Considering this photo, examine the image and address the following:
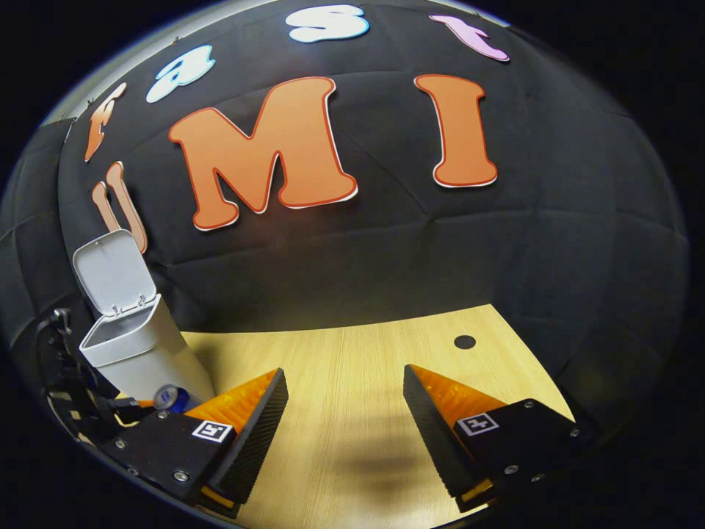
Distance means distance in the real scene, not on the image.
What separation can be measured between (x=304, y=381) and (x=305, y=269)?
32.4 centimetres

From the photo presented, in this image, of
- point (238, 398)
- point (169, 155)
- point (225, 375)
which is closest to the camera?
point (238, 398)

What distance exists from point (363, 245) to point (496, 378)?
0.472m

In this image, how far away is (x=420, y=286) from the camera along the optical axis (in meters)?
0.594

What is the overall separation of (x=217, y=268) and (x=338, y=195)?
0.383 m

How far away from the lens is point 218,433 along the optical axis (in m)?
0.056

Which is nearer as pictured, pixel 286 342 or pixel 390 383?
pixel 390 383

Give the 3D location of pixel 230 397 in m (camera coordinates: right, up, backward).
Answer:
(-0.065, -0.082, -0.095)

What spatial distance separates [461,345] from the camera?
532 millimetres

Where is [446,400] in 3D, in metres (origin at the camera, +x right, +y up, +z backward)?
(0.049, -0.076, -0.094)

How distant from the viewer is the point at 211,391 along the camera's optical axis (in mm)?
472

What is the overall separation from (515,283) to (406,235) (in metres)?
0.413

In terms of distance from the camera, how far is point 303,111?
1.179 ft

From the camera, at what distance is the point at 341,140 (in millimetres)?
397

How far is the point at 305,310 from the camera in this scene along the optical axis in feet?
2.070

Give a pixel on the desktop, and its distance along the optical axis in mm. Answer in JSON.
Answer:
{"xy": [342, 353], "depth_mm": 593}

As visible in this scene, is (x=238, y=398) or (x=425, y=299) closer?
(x=238, y=398)

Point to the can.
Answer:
(172,398)

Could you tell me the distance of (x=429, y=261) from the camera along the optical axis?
0.552m
